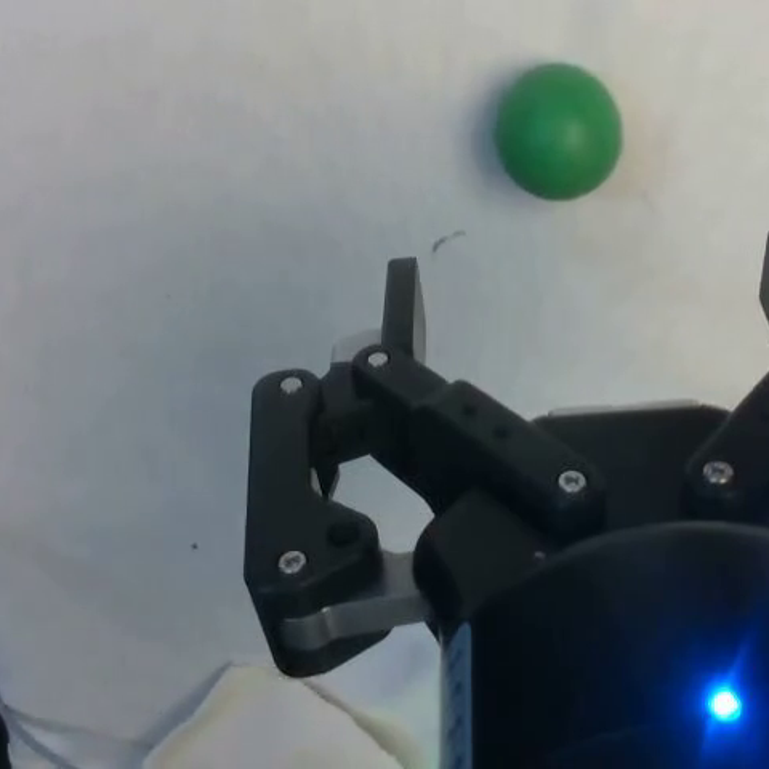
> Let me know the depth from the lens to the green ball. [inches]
approximately 12.4 in
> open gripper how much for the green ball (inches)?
approximately 1.7 in
